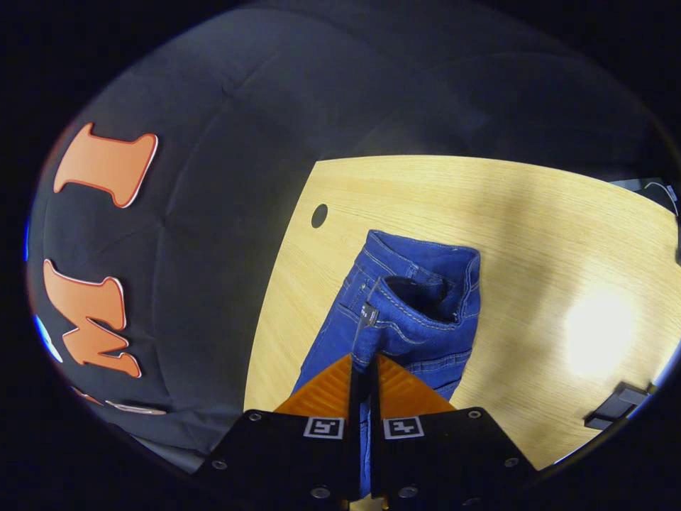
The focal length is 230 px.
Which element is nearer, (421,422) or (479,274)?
(421,422)

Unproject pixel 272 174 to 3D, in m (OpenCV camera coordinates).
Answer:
(-0.171, -0.225, 0.512)

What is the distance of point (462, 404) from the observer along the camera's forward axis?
16.8 cm

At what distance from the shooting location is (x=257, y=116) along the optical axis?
1.325 ft

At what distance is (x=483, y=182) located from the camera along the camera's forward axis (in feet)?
0.729

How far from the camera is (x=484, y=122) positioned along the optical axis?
463 millimetres

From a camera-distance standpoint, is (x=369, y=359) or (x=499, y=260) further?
(x=499, y=260)

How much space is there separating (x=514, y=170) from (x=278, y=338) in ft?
1.864

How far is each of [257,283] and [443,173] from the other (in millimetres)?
532

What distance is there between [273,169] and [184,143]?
0.778ft

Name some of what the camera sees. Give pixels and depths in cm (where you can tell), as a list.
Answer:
- wooden table (543,234): 15.9 cm
- waist (418,298)

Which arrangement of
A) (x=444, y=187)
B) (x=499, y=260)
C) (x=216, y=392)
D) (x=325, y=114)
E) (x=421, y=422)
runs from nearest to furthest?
(x=421, y=422) → (x=499, y=260) → (x=444, y=187) → (x=325, y=114) → (x=216, y=392)

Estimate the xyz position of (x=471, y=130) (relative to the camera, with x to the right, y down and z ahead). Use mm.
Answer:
(373, -423, 496)

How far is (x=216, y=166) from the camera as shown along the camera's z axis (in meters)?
0.407

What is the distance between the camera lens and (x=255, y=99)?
1.213 ft

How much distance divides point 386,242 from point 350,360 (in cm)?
20.8

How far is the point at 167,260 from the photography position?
1.324 ft

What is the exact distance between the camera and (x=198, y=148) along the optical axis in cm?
36.1
